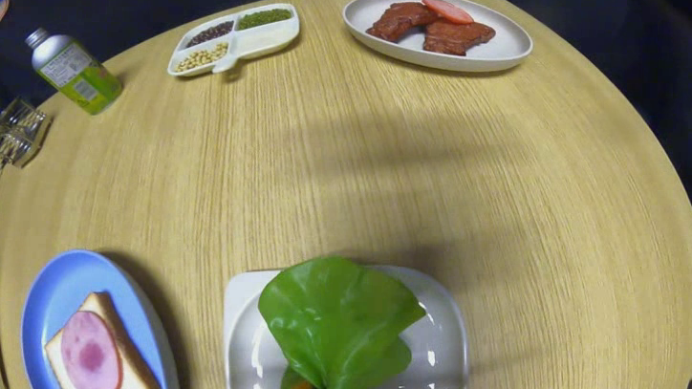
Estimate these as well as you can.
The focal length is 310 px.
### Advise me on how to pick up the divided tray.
Lift it slowly and keep it level so that nothing spills out of its compartments.

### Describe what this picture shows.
A round wooden table holds several dishes of food, including leafy greens, a slice of bread with ham, reddish-brown meat and a divided tray of beans, along with a green and silver bottle.

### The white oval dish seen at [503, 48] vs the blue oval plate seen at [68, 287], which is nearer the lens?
The blue oval plate, by the look of it.

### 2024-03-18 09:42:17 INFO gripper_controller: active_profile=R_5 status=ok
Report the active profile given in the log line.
The active profile is R_5.

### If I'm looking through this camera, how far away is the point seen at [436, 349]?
The depth is 5.8 inches.

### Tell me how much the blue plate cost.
Can't tell from the photo.

